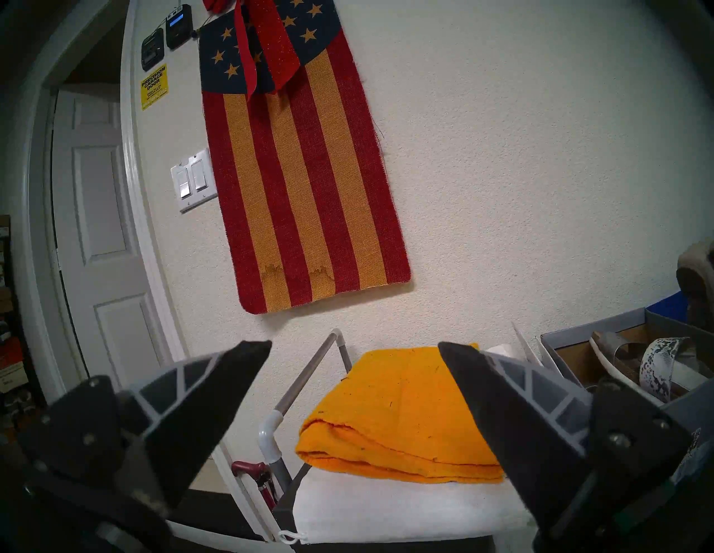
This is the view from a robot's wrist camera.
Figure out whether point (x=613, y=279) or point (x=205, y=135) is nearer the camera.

point (x=613, y=279)

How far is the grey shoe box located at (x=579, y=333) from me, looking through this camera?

36.5cm

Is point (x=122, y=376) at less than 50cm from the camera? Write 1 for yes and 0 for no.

0

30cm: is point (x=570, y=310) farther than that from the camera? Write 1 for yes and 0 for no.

1

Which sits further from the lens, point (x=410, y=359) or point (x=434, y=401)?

point (x=410, y=359)

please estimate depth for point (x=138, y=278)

117.1cm

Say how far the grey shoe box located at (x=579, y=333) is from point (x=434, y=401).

29.4cm

